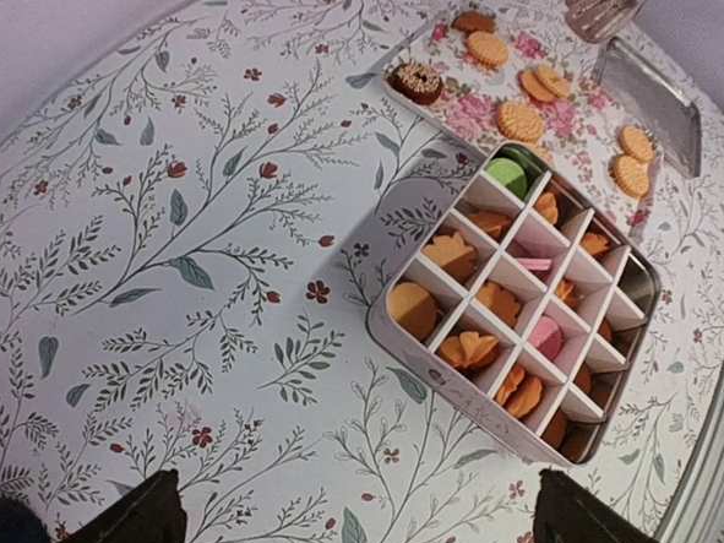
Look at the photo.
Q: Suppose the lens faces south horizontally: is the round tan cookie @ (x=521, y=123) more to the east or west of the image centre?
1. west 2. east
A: 1.
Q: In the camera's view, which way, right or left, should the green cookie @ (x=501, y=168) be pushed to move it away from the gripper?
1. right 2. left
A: 1.
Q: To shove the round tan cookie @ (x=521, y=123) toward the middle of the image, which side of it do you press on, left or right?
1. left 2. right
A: 2.
